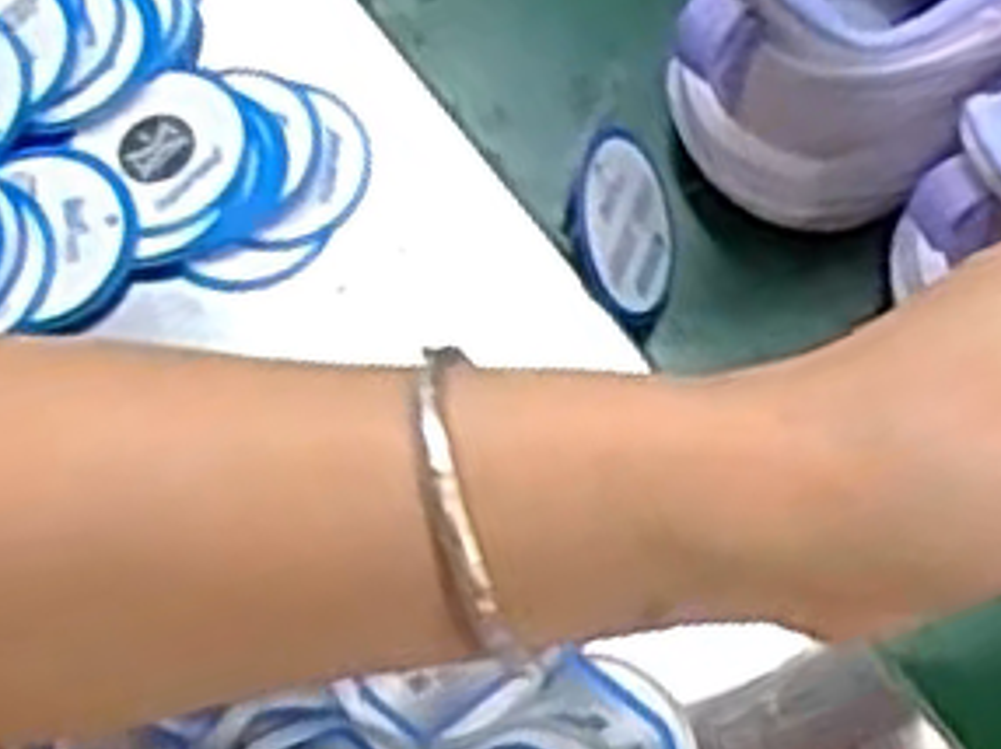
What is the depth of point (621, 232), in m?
0.53
